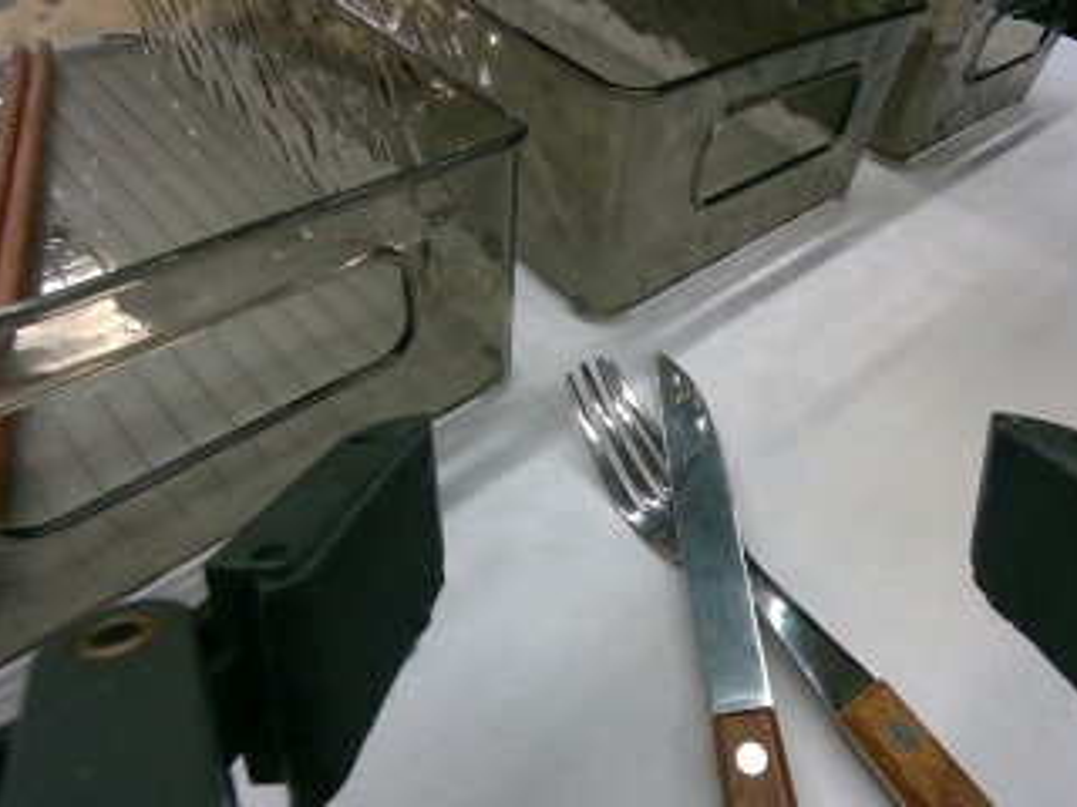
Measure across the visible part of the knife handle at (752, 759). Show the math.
Physical size ≈ 1.3 cm
Opposite edges: (718, 765), (784, 755)
Size in pixels = sqrt((784 - 718)^2 + (765 - 755)^2) = 67 px
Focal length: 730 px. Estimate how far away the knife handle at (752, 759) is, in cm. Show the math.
Distance from the camera = focal length * physical size / size in pixels = 730 * 1.3 / 67 = 14.2 cm
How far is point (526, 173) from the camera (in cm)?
21.6
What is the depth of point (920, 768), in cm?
14.2
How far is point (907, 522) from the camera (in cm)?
19.7
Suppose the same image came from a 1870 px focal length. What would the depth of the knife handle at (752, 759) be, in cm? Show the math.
Distance from the camera = focal length * physical size / size in pixels = 1870 * 1.3 / 67 = 36.3 cm
